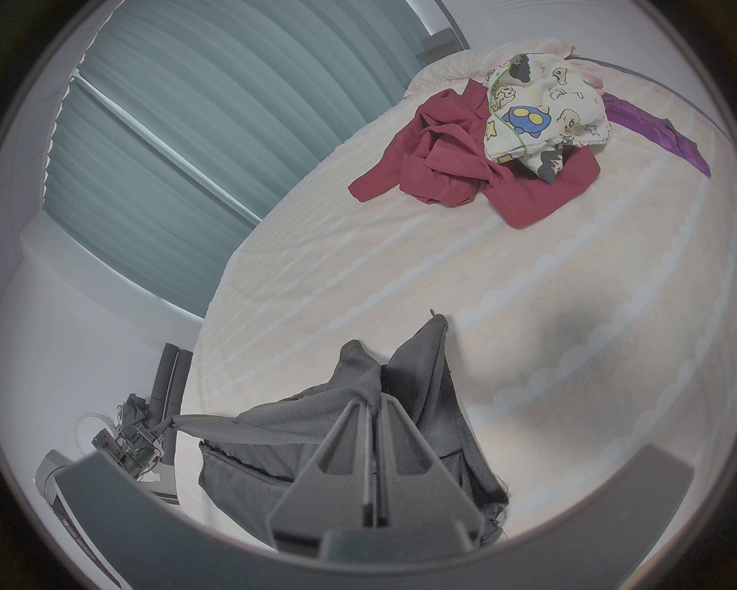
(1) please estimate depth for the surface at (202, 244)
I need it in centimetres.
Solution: About 142.6 centimetres
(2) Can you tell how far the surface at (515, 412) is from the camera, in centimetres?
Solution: About 11.0 centimetres
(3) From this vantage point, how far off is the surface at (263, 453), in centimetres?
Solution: About 20.4 centimetres
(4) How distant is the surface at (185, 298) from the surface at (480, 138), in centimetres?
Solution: About 270.1 centimetres
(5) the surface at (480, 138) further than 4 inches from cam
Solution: Yes
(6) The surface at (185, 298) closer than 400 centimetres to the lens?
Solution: Yes
